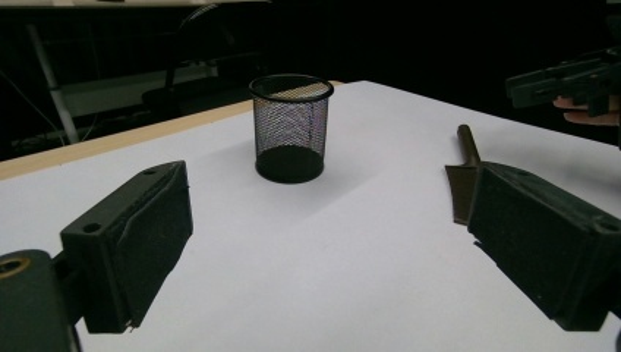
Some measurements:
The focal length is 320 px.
Loading items starting from the right side of the image, is the cup loaded before or after the handle?
1. after
2. before
1
Going straight to the handle from the cup, does the wrist move toward the image's right or left side?
1. right
2. left
1
